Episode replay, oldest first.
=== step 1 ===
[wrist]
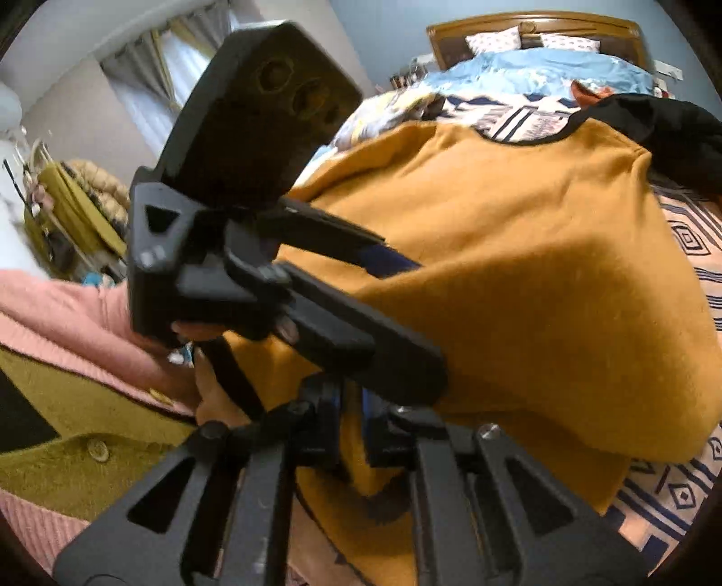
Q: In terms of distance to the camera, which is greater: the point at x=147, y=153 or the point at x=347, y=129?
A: the point at x=147, y=153
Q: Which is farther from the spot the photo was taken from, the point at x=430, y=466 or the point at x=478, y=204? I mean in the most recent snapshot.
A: the point at x=478, y=204
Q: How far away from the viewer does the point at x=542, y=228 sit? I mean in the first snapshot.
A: 0.181 m
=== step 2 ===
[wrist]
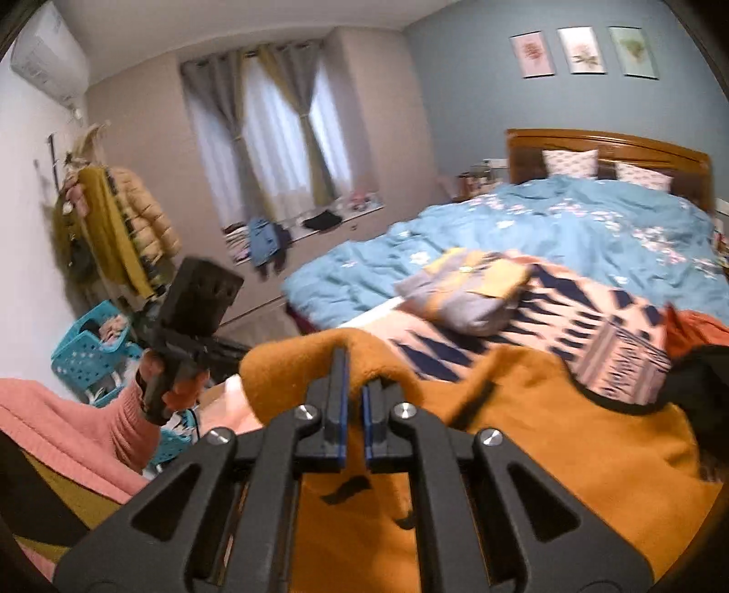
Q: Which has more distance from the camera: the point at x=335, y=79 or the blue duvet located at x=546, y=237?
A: the point at x=335, y=79
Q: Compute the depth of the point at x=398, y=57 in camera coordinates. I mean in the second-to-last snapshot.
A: 2.036 m
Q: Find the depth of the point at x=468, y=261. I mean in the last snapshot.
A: 0.536 m
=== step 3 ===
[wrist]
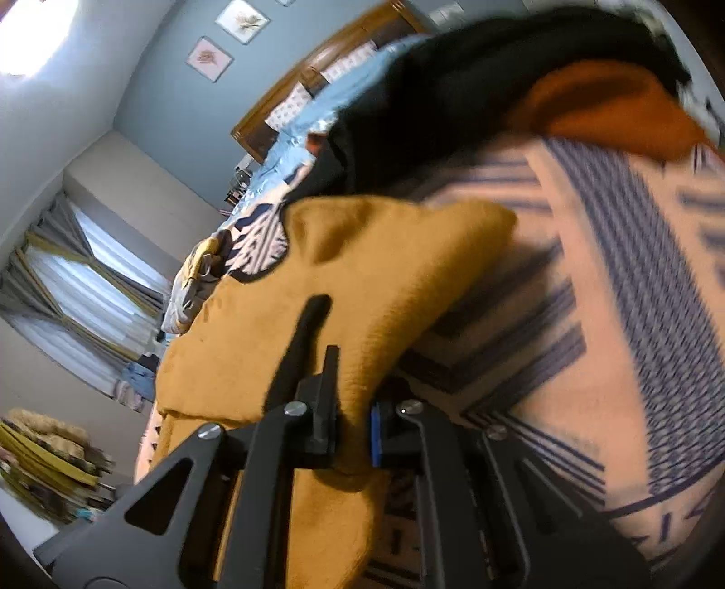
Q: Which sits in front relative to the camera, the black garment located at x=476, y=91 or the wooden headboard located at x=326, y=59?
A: the black garment
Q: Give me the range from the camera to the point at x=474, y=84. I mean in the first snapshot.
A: 0.884 m
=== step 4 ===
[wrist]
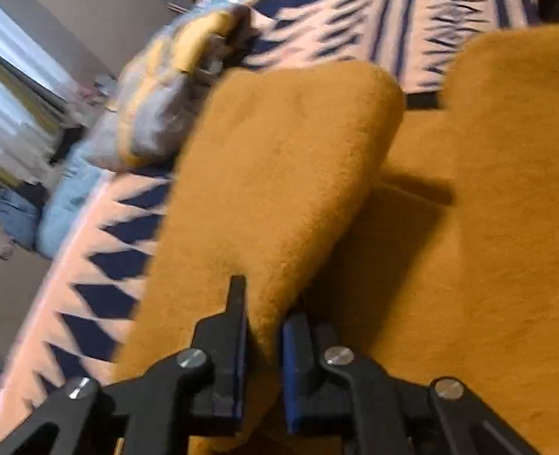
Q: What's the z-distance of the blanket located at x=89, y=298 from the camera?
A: 0.320 m
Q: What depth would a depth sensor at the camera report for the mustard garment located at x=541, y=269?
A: 0.084 m
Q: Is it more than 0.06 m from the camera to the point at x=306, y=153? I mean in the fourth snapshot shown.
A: yes
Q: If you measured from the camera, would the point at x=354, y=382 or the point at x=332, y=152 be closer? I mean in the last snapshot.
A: the point at x=354, y=382
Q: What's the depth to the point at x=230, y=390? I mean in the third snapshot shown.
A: 0.221 m
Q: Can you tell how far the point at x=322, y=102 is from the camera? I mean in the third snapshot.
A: 1.391 m
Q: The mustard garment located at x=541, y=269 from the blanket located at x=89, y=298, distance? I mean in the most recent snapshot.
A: 0.358 m
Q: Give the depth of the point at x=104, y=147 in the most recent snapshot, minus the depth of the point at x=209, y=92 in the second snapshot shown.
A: -1.366 m
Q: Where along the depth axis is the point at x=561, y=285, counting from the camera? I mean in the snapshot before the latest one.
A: 0.117 m
